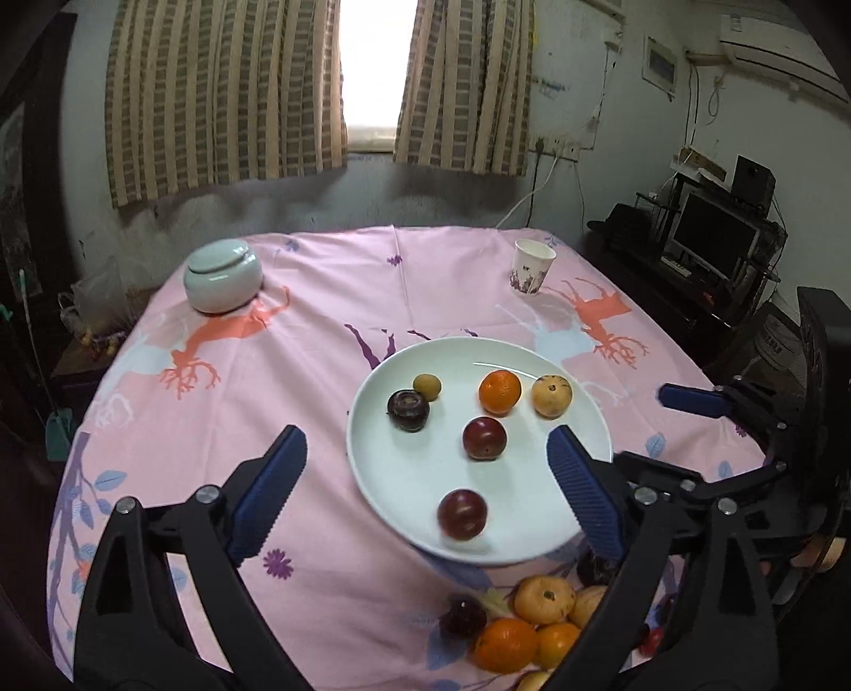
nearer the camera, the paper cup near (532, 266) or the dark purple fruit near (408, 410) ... The dark purple fruit.
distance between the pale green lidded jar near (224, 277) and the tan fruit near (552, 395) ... 18 in.
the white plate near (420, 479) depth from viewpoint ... 11 in.
